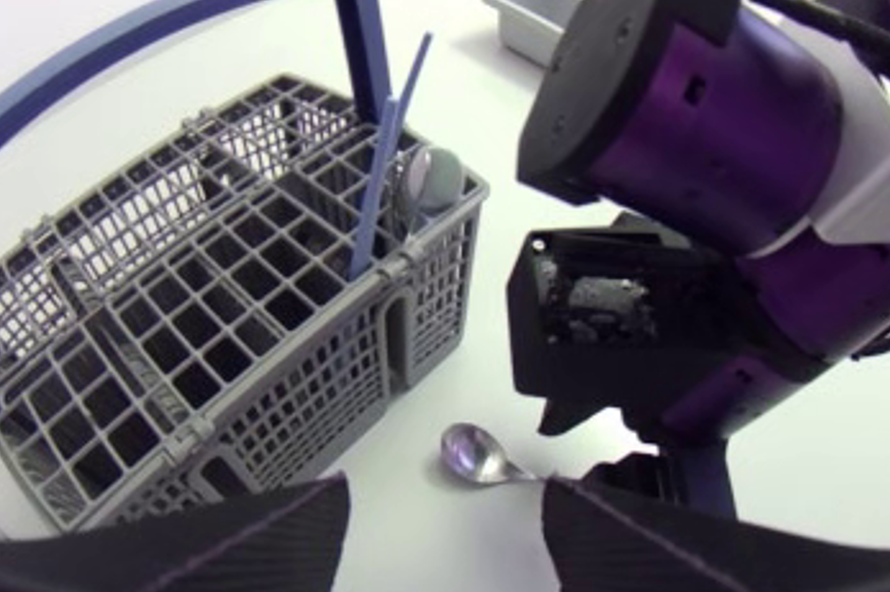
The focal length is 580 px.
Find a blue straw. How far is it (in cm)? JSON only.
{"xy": [370, 219], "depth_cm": 19.9}
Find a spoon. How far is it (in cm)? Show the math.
Position in the image: (478, 462)
Edge pixels: (444, 431), (505, 483)
Span in the image = √((505 − 444)² + (483 − 431)²) = 80 px
Physical span ≈ 4.1 cm
Depth = focal length × physical span ÷ span in the image = 580 × 4.1 ÷ 80 = 29.7 cm
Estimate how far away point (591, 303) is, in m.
0.163
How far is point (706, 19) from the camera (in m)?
0.090
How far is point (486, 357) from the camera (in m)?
0.336
